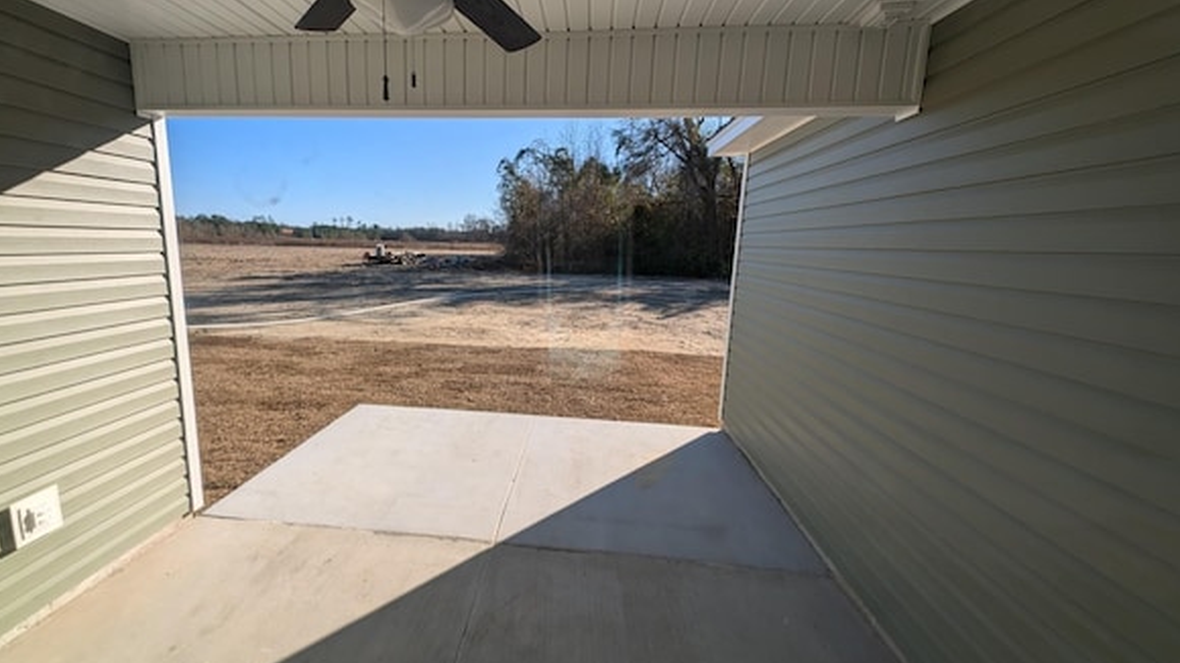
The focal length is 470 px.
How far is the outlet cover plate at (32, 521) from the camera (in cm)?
179.5
